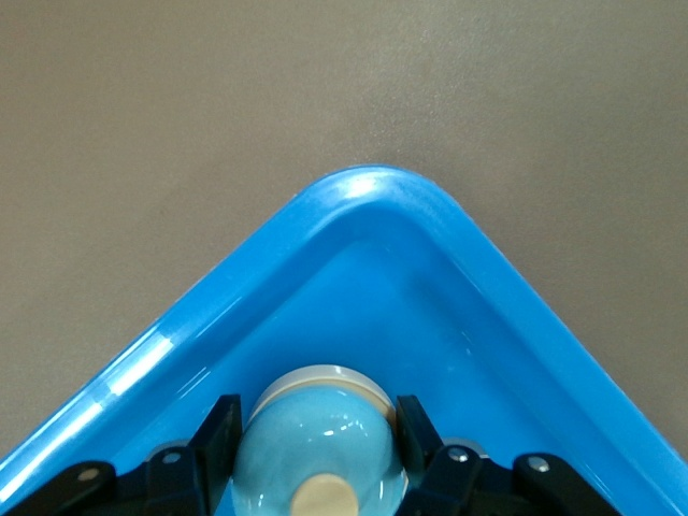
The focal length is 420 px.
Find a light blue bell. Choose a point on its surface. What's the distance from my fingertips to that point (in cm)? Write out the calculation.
Where the fingertips would meet: pixel (318, 411), depth ≈ 16.4 cm
Light blue bell: pixel (316, 441), depth ≈ 12.5 cm
Ahead = object depth - fingertip depth = 12.5 - 16.4 = -3.9 cm
Right of the fingertips ≈ 0.2 cm
Down from the fingertips ≈ -0.5 cm
Straight-line distance = √(ahead² + right² + down²) = √((-3.9)² + 0.2² + (-0.5)²) = 3.9 cm
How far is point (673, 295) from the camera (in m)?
0.175
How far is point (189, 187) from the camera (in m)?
0.168
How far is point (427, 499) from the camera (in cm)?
8.7
